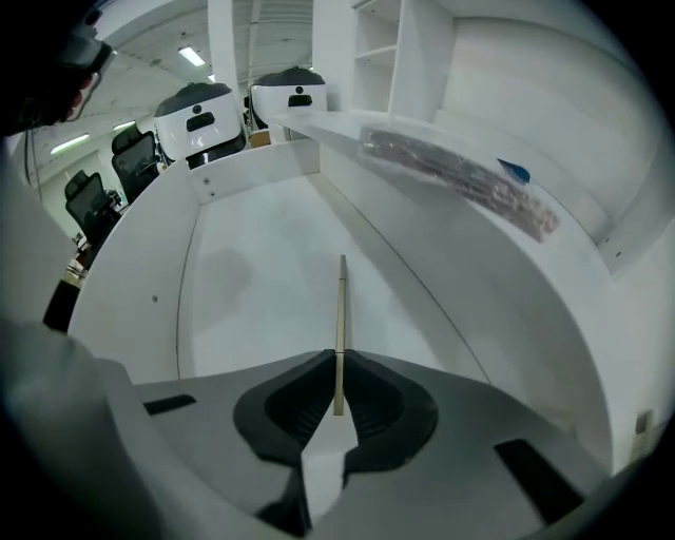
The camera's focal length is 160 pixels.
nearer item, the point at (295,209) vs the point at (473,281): The point at (473,281)
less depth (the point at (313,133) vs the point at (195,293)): The point at (313,133)
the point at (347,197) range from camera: 27.1 centimetres
